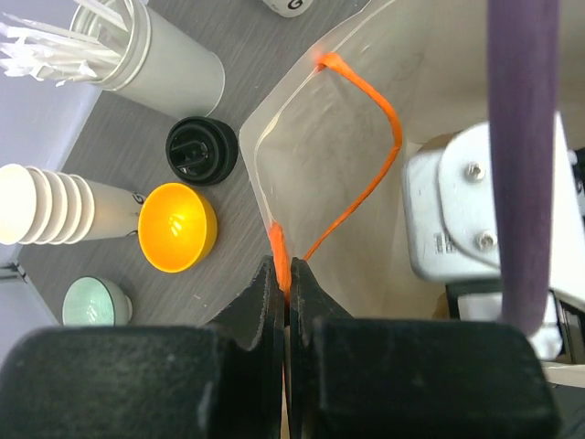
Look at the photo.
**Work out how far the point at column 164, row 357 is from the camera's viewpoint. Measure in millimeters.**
approximately 32 mm

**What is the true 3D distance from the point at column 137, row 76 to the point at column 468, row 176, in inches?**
approximately 15.0 in

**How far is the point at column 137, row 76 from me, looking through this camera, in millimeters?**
approximately 383 mm

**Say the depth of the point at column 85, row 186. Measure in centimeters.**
approximately 43.8 cm

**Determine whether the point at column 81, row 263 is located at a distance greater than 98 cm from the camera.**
nope

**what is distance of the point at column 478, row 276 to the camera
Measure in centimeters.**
approximately 9.9 cm

